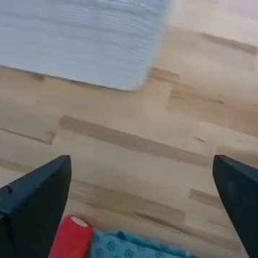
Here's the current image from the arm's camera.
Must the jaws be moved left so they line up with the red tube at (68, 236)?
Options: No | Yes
Yes
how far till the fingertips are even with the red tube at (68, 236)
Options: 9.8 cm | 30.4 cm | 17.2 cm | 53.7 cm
9.8 cm
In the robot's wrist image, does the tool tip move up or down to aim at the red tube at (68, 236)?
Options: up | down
down
